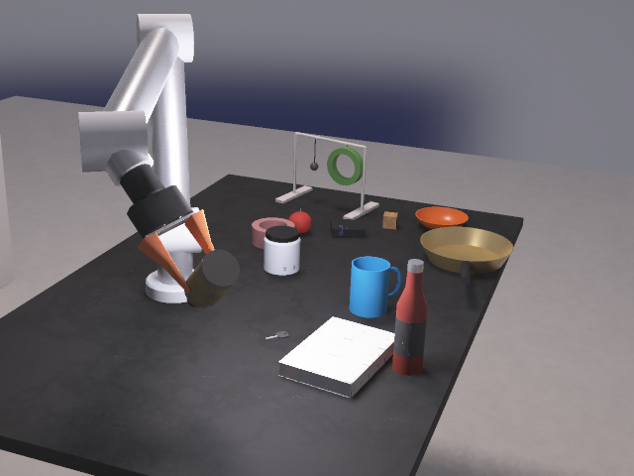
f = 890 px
- the jar @ 281,251 depth estimate: 2.1 m.
- the book @ 339,357 depth estimate: 1.7 m.
- the bottle @ 410,323 depth estimate: 1.7 m.
- the surface at 556,252 depth estimate: 4.9 m.
- the surface at 461,221 depth estimate: 2.5 m.
- the surface at 493,425 depth estimate: 3.3 m.
